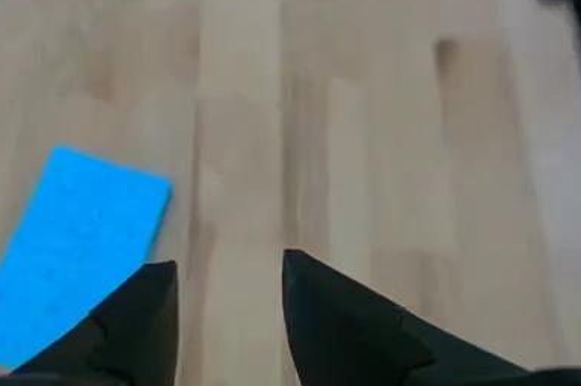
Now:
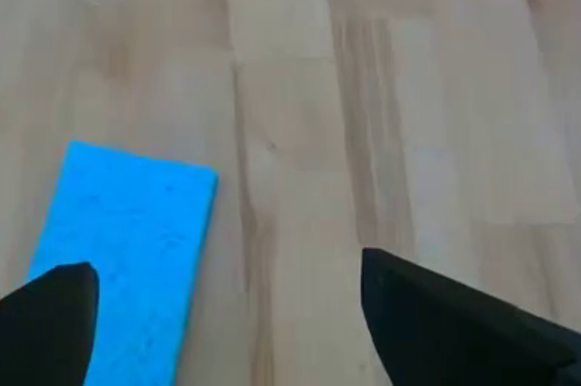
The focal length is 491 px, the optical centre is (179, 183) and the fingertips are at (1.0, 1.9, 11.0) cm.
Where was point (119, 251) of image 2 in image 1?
[85, 242]
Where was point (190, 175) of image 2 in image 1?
[149, 184]
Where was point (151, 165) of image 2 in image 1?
[118, 173]
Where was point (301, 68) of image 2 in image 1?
[252, 110]
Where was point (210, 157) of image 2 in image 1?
[167, 171]
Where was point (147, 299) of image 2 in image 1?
[99, 282]
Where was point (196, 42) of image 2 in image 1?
[169, 77]
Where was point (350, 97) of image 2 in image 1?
[289, 137]
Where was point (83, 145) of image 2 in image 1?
[65, 151]
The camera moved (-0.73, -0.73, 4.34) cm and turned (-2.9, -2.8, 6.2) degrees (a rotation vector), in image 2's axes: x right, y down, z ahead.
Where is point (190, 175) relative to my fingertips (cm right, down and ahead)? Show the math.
Match in image 1: (149, 184)
Lens distortion: small
With the camera's turn undone = (149, 184) rotated by (2.9, 2.8, -6.2) degrees = (172, 161)
Disparity in x = 172 - 190 = -18 px
Pixels from centre = 172 - 179 = -7 px
Depth = (focal length × move right - pixels from centre × move ahead) / disparity = (491 × (-0.73) - (-7) × 4.34) / (-18) = (-358.43 - (-30.38)) / (-18) = -328.05 / (-18) = 18.2 cm
Right of the camera = (x - centre x) × depth / focal length = (190 - 179) × 18.2 / 491 = 0.4 cm
Down from the camera = (y - centre y) × depth / focal length = (175 - 183) × 18.2 / 491 = -0.3 cm
Offset = (right, down, depth) - fingertips = (0.4, -0.3, 18.2) - (1.0, 1.9, 11.0) = (-0.6, -2.2, 7.2) cm
Between the fingers? no
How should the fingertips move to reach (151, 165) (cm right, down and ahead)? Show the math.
Match in image 1: (118, 173)
Lens distortion: small, but the point shifts too little to triangulate reliably
Depth ≈ 19.2 cm
Right of the camera = (x - centre x) × depth / focal length = (151 - 179) × 19.2 / 491 = -1.1 cm
Down from the camera = (y - centre y) × depth / focal length = (165 - 183) × 19.2 / 491 = -0.7 cm
Offset = (right, down, depth) - fingertips = (-1.1, -0.7, 19.2) - (1.0, 1.9, 11.0) = (-2.1, -2.6, 8.2) cm
Between the fingers? no
